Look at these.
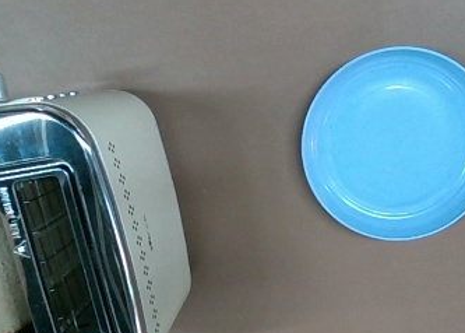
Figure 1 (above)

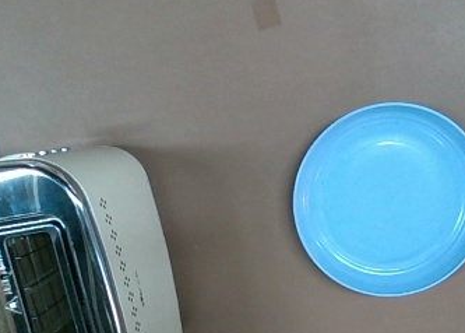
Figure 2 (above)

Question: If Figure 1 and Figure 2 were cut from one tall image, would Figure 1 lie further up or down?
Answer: down

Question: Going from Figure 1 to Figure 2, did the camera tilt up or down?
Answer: up

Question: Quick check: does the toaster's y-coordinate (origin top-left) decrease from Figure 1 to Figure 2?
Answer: no

